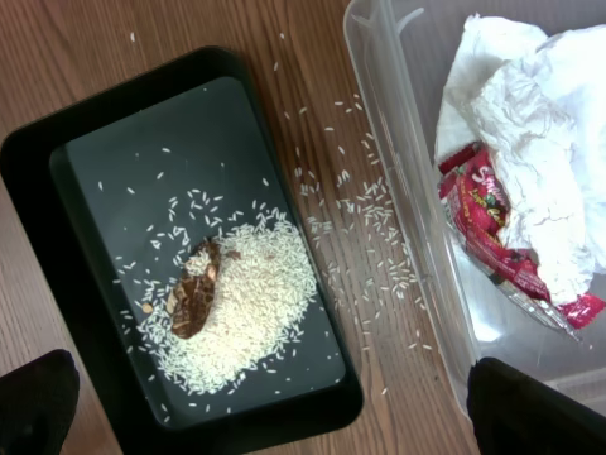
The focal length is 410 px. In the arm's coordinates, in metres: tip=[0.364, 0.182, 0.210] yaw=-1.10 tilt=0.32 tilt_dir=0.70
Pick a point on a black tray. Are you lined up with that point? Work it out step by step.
Black tray: pixel (182, 109)
Where the gripper would land: (297, 234)
Gap right in the image: about -0.083 m
Gap up in the image: about 0.090 m
Image right, in the arm's axes = (cos(yaw), sin(yaw)) = (cos(-1.10), sin(-1.10)) = (0.454, -0.891)
Image up, in the arm's axes = (-sin(yaw), cos(yaw)) = (0.891, 0.454)
Move = gap right * image right + gap up * image up = -0.083 * (0.454, -0.891) + 0.090 * (0.891, 0.454) = (0.043, 0.115) m
Goal = tip + move = (0.364, 0.182) + (0.043, 0.115) = (0.407, 0.297) m
Distance to move = sqrt(0.043^2 + 0.115^2) = 0.123 m
Lined up (within 0.02 m)? 0.123 >= 0.02, so no
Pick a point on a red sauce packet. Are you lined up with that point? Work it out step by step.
Red sauce packet: pixel (471, 191)
Where the gripper would land: (297, 234)
Gap right in the image: about 0.112 m
Gap up in the image: about 0.034 m
Image right, in the arm's axes = (cos(yaw), sin(yaw)) = (cos(-1.10), sin(-1.10)) = (0.454, -0.891)
Image up, in the arm's axes = (-sin(yaw), cos(yaw)) = (0.891, 0.454)
Move = gap right * image right + gap up * image up = 0.112 * (0.454, -0.891) + 0.034 * (0.891, 0.454) = (0.081, -0.084) m
Goal = tip + move = (0.364, 0.182) + (0.081, -0.084) = (0.445, 0.098) m
Distance to move = sqrt(0.081^2 + (-0.084)^2) = 0.117 m
Lined up (within 0.02 m)? 0.117 >= 0.02, so no
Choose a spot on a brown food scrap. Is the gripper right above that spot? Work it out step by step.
Brown food scrap: pixel (193, 292)
Where the gripper would land: (297, 234)
Gap right in the image: about -0.072 m
Gap up in the image: about -0.041 m
Image right, in the arm's axes = (cos(yaw), sin(yaw)) = (cos(-1.10), sin(-1.10)) = (0.454, -0.891)
Image up, in the arm's axes = (-sin(yaw), cos(yaw)) = (0.891, 0.454)
Move = gap right * image right + gap up * image up = -0.072 * (0.454, -0.891) + (-0.041) * (0.891, 0.454) = (-0.069, 0.046) m
Goal = tip + move = (0.364, 0.182) + (-0.069, 0.046) = (0.295, 0.228) m
Distance to move = sqrt((-0.069)^2 + 0.046^2) = 0.083 m
Lined up (within 0.02 m)? 0.083 >= 0.02, so no
